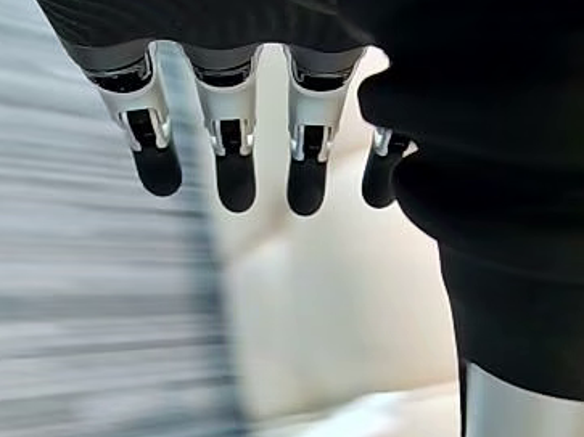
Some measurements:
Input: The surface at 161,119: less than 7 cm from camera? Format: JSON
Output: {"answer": false}
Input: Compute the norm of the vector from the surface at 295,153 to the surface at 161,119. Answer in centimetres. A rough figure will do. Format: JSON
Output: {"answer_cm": 5}
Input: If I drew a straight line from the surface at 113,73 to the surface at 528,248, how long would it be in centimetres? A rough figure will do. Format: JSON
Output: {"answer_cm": 12}
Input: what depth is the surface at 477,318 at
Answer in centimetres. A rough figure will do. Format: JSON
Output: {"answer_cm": 6}
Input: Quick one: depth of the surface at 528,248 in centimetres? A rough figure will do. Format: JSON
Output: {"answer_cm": 5}
